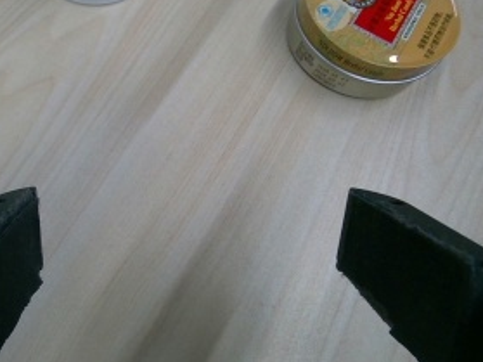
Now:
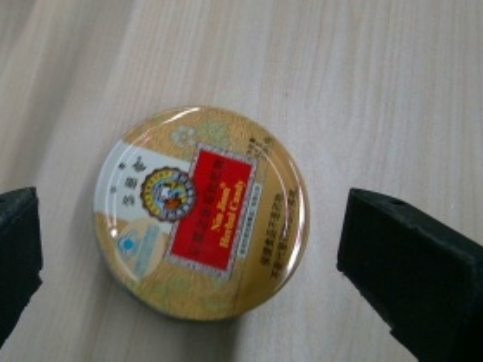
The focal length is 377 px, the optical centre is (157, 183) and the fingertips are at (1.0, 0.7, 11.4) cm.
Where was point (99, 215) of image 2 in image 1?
out of view
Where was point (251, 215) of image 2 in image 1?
[415, 19]
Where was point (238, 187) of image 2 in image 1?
[407, 2]
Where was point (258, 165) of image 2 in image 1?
out of view
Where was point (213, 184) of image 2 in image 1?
out of view
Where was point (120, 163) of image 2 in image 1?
out of view
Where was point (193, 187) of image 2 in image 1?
out of view
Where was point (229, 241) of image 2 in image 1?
[396, 29]
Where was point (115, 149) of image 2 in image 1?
out of view
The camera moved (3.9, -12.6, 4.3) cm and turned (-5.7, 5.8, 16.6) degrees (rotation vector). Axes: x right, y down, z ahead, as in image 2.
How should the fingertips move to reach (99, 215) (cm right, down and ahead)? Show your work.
Match in image 1: out of view, so can't triangulate
Depth ≈ 11.9 cm
Right of the camera = (x - centre x) · depth / focal length = (99 - 157) · 11.9 / 377 = -1.8 cm
Down from the camera = (y - centre y) · depth / focal length = (215 - 183) · 11.9 / 377 = 1.0 cm
Offset = (right, down, depth) - fingertips = (-1.8, 1.0, 11.9) - (1.0, 0.7, 11.4) = (-2.8, 0.3, 0.5) cm
Would the fingertips close on that exact spot? maybe
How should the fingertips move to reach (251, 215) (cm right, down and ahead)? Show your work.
Match in image 1: (415, 19)
Lens distortion: small
Without the rotation = (415, 19) rotated by (5.7, -5.8, -16.6) degrees = (314, -80)
Parallax in y = -80 - 215 = -295 px
Pixels from centre = -80 - 183 = -263 px
Depth = (focal length · move down - pixels from centre · move ahead) / parallax = (377 · (-12.6) - (-263) · 4.3) / (-295) = (-4750.2 - (-1130.9)) / (-295) = -3619.3 / (-295) = 12.3 cm
Right of the camera = (x - centre x) · depth / focal length = (251 - 157) · 12.3 / 377 = 3.1 cm
Down from the camera = (y - centre y) · depth / focal length = (215 - 183) · 12.3 / 377 = 1.0 cm
Offset = (right, down, depth) - fingertips = (3.1, 1.0, 12.3) - (1.0, 0.7, 11.4) = (2.1, 0.3, 0.9) cm
Would the fingertips close on that exact spot? maybe
